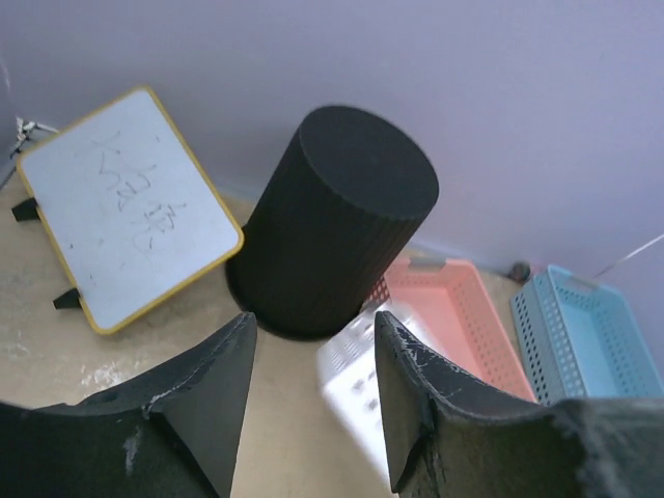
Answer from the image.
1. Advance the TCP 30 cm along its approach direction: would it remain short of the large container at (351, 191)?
No
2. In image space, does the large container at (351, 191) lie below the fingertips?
No
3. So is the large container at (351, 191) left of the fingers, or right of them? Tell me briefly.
Right!
